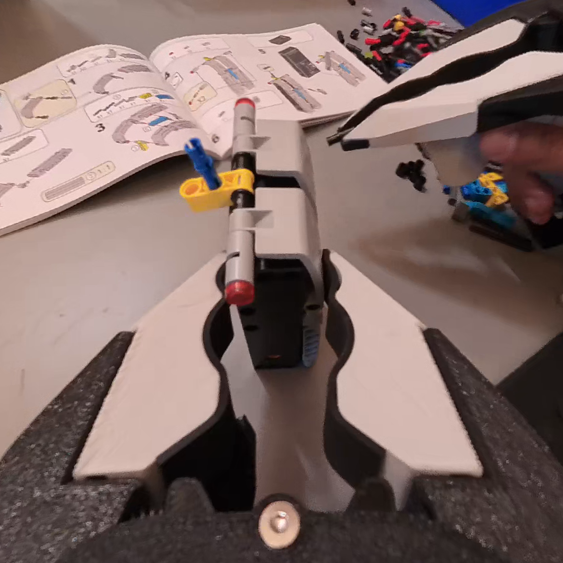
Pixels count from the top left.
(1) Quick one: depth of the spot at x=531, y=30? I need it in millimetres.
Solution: 184
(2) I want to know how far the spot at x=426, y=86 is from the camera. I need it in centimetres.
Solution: 19.0
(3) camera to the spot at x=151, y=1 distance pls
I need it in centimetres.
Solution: 36.3
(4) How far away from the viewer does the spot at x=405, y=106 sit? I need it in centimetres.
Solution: 17.8
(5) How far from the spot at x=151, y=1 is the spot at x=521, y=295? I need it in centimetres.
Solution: 42.2
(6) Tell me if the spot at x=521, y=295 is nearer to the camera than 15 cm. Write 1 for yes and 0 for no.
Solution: 0
